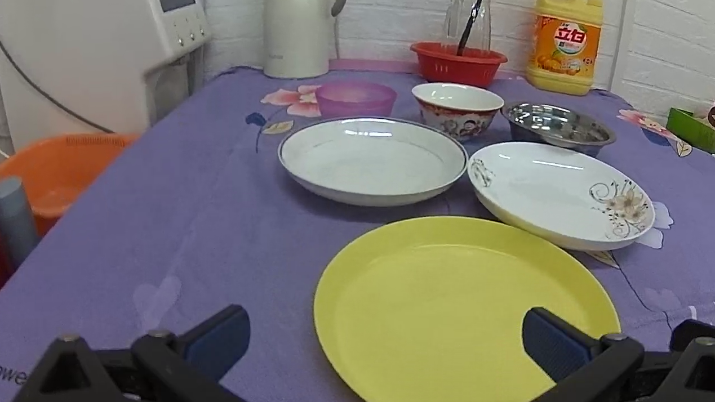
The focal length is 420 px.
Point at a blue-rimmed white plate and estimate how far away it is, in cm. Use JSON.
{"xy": [372, 161], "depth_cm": 41.5}
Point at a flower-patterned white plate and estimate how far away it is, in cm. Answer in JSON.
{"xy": [559, 192], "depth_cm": 39.2}
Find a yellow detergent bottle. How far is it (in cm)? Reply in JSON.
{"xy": [567, 40], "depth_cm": 74.4}
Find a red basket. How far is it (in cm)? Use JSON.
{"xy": [460, 62], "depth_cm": 69.0}
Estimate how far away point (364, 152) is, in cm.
42.9
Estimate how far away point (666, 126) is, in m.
0.965
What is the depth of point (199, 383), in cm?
7.1
